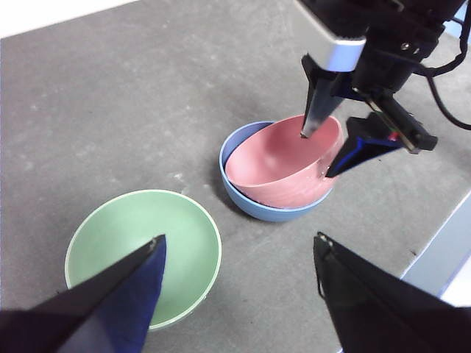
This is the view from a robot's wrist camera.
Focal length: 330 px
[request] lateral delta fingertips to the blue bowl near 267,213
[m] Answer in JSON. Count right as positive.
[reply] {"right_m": 0.031}
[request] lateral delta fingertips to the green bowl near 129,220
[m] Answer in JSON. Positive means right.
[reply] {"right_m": -0.130}
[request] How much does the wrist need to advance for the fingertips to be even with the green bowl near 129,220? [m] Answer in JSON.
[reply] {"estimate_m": 0.234}
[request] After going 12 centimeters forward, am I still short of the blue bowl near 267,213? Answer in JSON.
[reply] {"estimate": true}
